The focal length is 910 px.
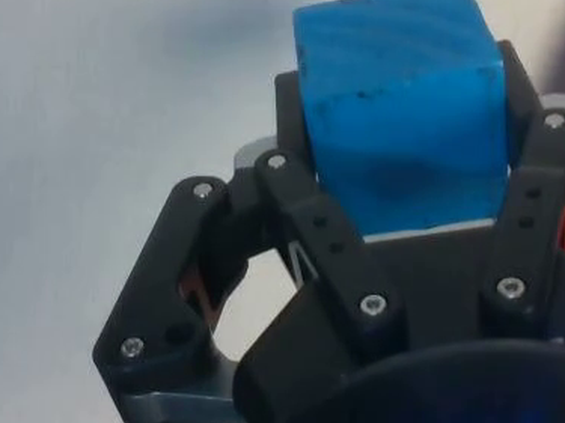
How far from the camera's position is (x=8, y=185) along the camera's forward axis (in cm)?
37.6

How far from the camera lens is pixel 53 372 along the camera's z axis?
0.438 metres

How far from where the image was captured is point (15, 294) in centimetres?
40.8

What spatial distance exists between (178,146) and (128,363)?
22.4 cm

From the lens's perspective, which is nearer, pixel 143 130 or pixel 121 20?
pixel 121 20

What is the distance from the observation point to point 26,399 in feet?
1.467

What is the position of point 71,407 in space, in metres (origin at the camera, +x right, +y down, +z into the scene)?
(-0.104, 0.097, 0.452)

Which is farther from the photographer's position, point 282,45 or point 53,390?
point 53,390

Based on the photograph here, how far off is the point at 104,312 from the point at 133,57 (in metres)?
0.129

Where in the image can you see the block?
(403, 103)

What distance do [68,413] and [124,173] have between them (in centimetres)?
14.6

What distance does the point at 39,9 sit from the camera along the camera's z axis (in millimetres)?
333

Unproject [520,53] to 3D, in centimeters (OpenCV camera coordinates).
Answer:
(9.1, -6.1, 35.5)

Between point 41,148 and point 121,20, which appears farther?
point 41,148

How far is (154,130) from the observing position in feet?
1.197

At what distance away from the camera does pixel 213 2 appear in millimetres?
335

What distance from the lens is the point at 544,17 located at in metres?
0.347

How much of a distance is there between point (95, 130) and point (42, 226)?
54mm
